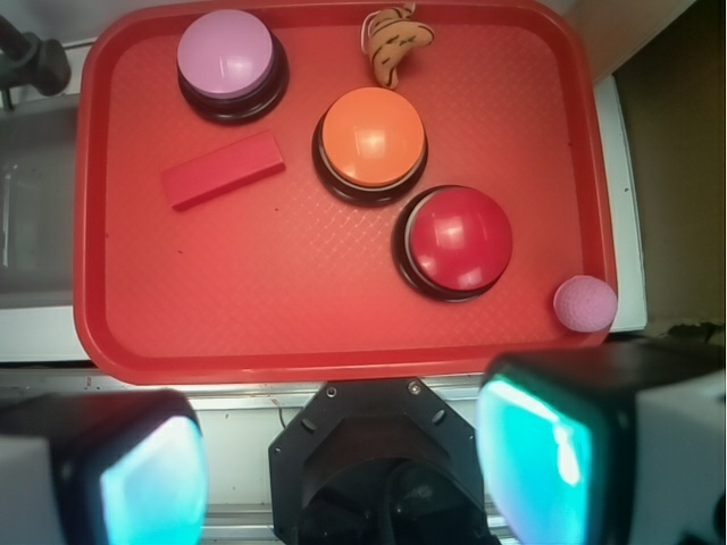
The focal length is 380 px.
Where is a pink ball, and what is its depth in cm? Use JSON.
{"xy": [585, 303], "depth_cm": 25.8}
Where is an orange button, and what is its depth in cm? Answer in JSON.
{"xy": [372, 139], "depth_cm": 26.9}
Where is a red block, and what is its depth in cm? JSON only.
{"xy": [222, 170], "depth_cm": 28.7}
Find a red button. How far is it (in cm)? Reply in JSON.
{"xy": [459, 241], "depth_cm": 26.1}
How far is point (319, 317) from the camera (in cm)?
29.4
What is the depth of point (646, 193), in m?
0.296
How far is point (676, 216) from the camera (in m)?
0.267
